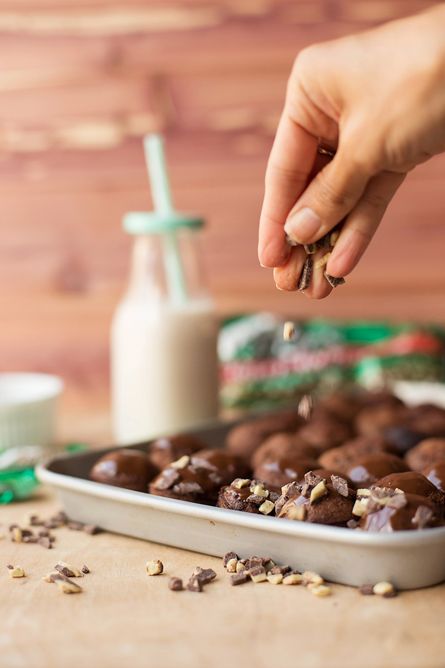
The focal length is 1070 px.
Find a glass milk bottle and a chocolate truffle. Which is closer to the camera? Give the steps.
Glass milk bottle: pixel (162, 325), depth: about 72.4 cm
Chocolate truffle: pixel (319, 508), depth: about 47.1 cm
Compare the depths: 47.1 < 72.4
Closer: chocolate truffle
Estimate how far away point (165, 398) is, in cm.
73.0
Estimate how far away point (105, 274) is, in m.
1.024
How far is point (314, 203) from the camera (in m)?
0.478
